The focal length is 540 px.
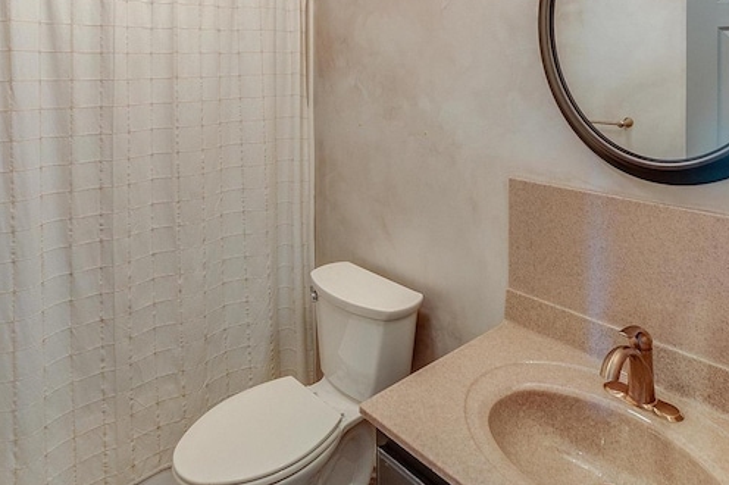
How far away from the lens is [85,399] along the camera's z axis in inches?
69.3

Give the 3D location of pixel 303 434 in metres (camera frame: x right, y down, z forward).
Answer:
(-0.17, 0.53, 1.54)

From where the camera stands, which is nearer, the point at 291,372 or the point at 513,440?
the point at 513,440

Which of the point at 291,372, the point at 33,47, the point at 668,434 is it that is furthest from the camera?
the point at 291,372

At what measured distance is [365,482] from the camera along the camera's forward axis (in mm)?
1863

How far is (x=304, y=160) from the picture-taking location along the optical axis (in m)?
2.08

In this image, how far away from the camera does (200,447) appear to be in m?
1.52

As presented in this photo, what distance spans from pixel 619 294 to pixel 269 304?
1286mm

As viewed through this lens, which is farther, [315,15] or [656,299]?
[315,15]

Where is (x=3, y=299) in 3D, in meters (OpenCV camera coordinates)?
(-1.03, 0.16, 1.55)

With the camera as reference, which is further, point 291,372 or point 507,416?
point 291,372

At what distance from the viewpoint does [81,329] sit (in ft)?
5.62

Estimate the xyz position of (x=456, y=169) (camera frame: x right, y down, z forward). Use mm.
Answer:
(264, -210, 1565)

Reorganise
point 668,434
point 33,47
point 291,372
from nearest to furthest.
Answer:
point 668,434 → point 33,47 → point 291,372

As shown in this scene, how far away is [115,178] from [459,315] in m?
1.14

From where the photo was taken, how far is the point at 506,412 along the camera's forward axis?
3.84 ft

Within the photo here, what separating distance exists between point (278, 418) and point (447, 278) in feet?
2.12

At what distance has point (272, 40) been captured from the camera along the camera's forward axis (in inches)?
75.4

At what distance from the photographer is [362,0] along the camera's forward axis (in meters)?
1.76

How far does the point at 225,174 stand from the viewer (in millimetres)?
1918

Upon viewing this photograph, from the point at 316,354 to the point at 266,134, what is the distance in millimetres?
926

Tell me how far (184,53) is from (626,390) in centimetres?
158

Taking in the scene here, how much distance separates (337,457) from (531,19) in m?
1.39
